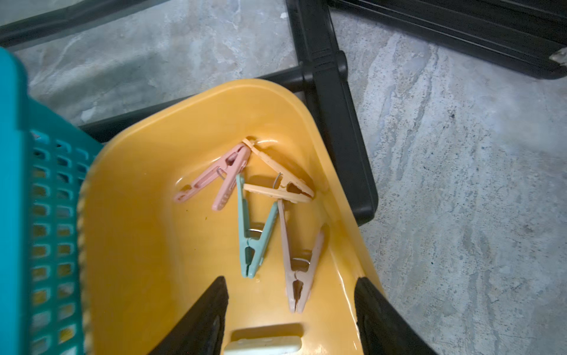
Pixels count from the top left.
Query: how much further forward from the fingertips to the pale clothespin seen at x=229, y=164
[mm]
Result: ~109 mm.
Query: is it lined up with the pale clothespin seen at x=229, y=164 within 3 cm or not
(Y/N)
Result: N.
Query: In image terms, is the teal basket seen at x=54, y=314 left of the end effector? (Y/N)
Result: Y.
